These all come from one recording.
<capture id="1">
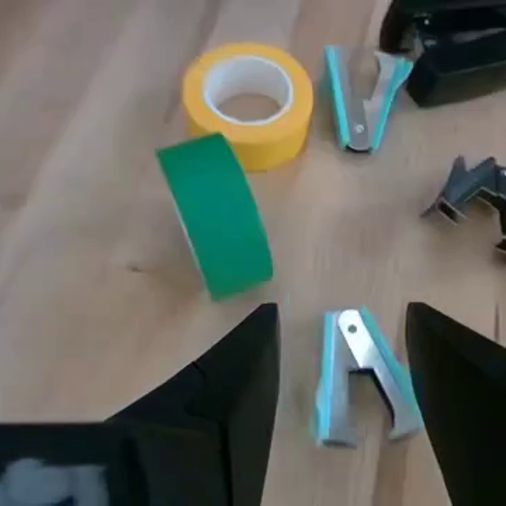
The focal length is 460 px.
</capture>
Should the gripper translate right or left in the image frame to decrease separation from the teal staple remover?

right

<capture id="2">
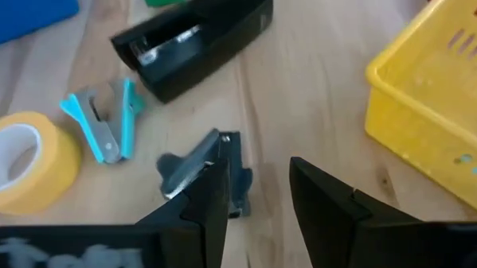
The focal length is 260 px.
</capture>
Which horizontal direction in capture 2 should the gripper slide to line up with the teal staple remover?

left

